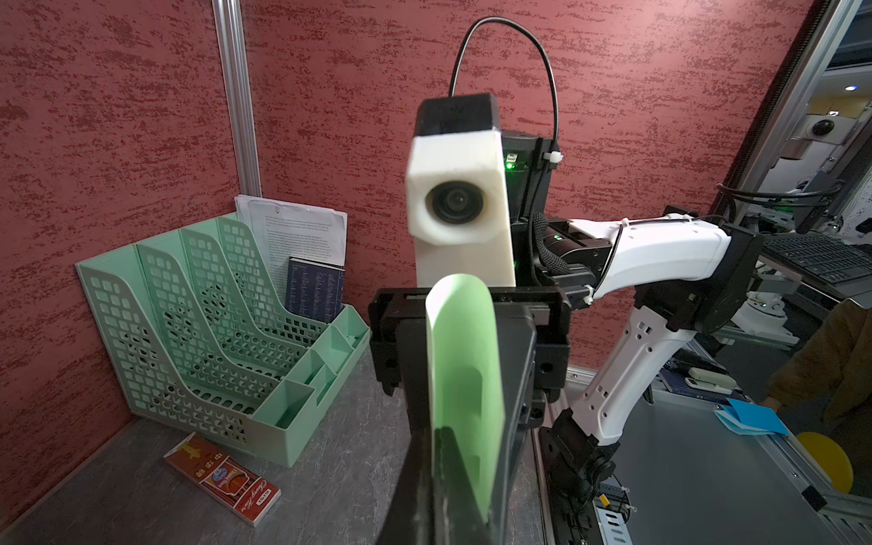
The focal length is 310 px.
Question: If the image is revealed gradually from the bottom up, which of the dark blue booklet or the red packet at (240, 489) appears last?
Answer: The dark blue booklet

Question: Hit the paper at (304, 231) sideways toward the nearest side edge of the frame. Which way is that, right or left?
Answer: Left

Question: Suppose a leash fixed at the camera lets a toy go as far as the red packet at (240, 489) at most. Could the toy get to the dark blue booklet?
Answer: No

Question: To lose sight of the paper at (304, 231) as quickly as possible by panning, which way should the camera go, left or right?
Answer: Right

